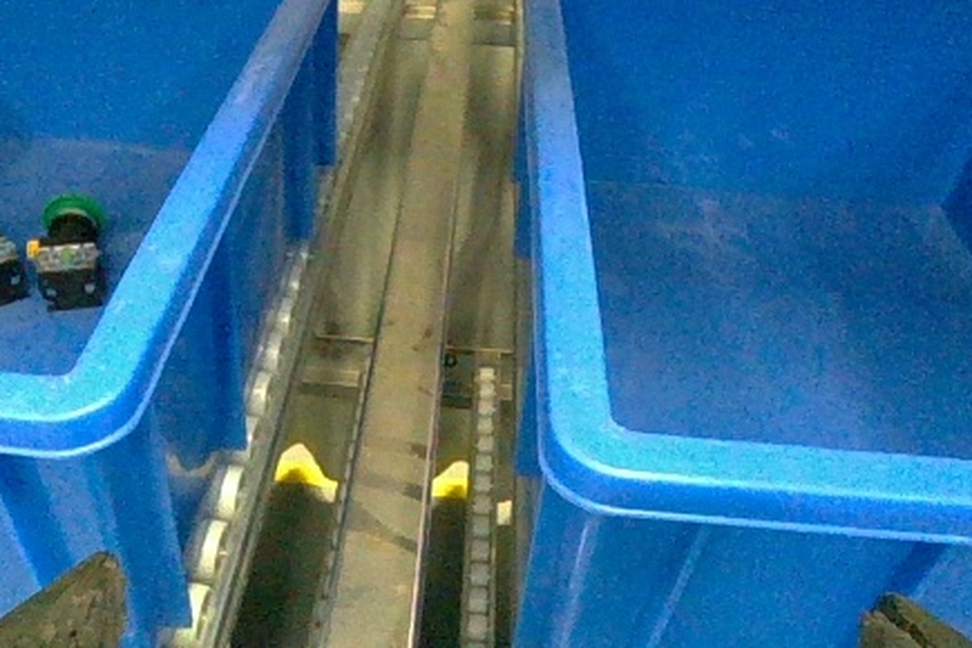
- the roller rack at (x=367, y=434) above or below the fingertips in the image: above
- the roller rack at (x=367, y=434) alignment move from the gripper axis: left: 1.1 inches / down: 6.7 inches
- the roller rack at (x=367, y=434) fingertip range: 13.8 inches
